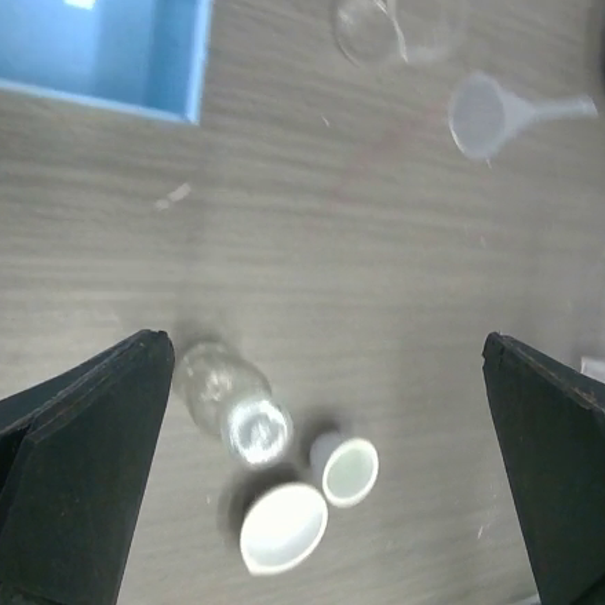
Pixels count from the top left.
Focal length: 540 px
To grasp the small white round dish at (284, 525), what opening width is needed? My estimate is 6.6 cm.
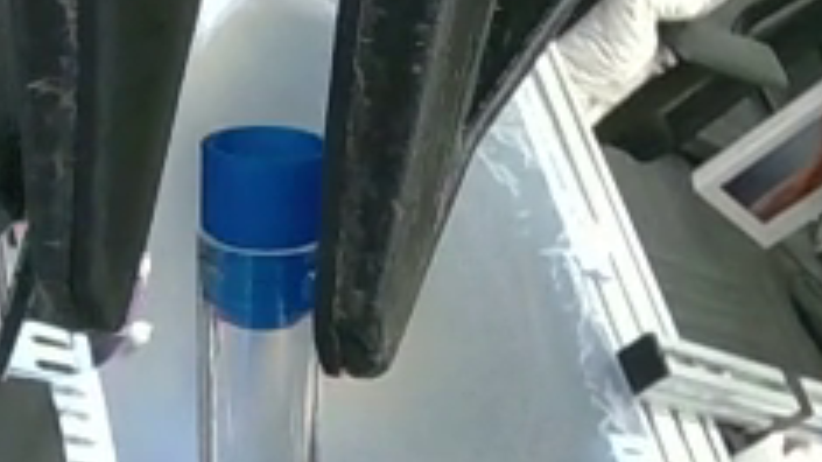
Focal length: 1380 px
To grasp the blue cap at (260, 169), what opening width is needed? My estimate is 1.1 cm.
